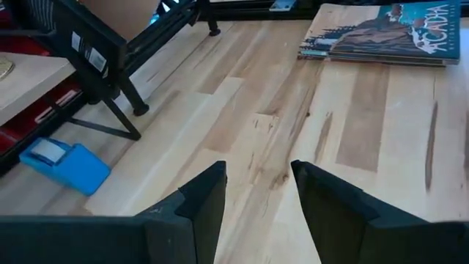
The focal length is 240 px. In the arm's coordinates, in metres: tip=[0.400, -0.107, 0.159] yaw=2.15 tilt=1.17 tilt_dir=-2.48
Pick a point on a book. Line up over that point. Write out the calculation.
Book: at (398, 33)
Going straight down, the gripper lands: below the image
Offset right in the image ≈ 0.230 m
Offset up in the image ≈ 0.314 m
Image right, in the arm's axes = (cos(yaw), sin(yaw)) = (cos(2.15), sin(2.15)) = (-0.547, 0.837)
Image up, in the arm's axes = (-sin(yaw), cos(yaw)) = (-0.837, -0.547)
Move = offset right · image right + offset up · image up = 0.230 · (-0.547, 0.837) + 0.314 · (-0.837, -0.547) = (-0.389, 0.021) m
Goal = tip + move = (0.400, -0.107) + (-0.389, 0.021) = (0.011, -0.086) m
Distance to move = √((-0.389)² + 0.021²) = 0.390 m
Lined up already (within 0.02 m)? 0.390 ≥ 0.02, so no
